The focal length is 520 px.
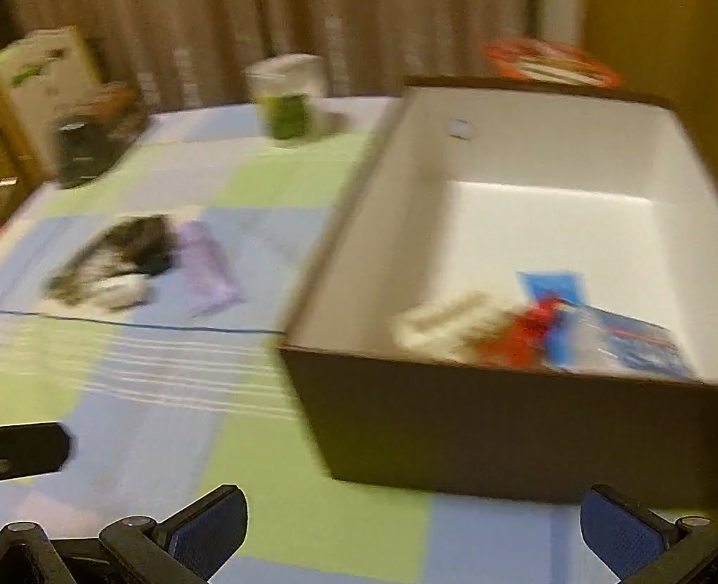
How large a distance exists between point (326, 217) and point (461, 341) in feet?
0.745

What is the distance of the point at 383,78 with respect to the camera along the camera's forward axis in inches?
63.36

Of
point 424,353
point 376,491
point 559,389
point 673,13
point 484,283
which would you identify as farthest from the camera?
point 673,13

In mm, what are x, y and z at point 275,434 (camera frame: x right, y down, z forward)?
(-56, 92, 336)

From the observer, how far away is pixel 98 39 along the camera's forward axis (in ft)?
5.279

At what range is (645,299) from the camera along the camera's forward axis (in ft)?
1.235

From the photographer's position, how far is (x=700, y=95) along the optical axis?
616 millimetres

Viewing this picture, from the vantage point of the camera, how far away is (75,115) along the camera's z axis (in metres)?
0.663

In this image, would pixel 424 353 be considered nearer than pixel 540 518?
No

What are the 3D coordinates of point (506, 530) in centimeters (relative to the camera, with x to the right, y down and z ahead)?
(8.1, 13.1, 26.2)

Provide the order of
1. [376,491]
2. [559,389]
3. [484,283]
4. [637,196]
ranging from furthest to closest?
[637,196] → [484,283] → [376,491] → [559,389]

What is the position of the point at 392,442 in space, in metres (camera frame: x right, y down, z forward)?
(0.017, 0.075, 0.258)

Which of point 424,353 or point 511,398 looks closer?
point 511,398

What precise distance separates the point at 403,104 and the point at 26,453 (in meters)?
0.383

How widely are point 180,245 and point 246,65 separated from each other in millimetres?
1311

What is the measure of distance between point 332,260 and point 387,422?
0.302 feet

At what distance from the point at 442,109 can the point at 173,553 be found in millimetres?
464

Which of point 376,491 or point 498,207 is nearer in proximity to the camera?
point 376,491

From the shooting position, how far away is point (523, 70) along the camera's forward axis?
0.525 metres

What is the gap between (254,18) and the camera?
1473 millimetres

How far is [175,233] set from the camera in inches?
21.14

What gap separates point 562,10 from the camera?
2.518 feet

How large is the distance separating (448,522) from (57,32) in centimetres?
154.5
